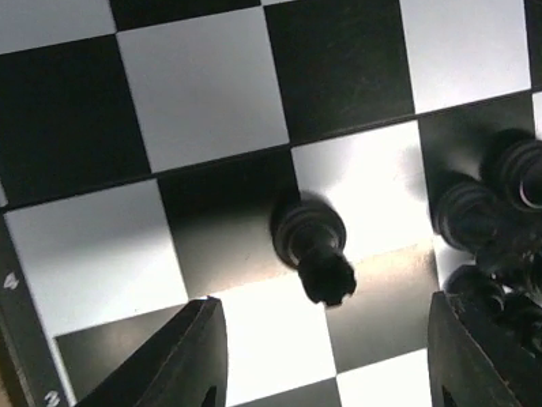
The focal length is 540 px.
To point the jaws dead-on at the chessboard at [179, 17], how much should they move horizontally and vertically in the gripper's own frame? left 3.2 cm, up 4.6 cm
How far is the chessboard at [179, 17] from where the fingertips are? ~7.1 cm
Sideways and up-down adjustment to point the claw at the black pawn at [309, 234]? left 0.4 cm, up 0.1 cm
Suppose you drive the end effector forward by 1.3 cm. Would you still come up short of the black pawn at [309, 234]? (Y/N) Y
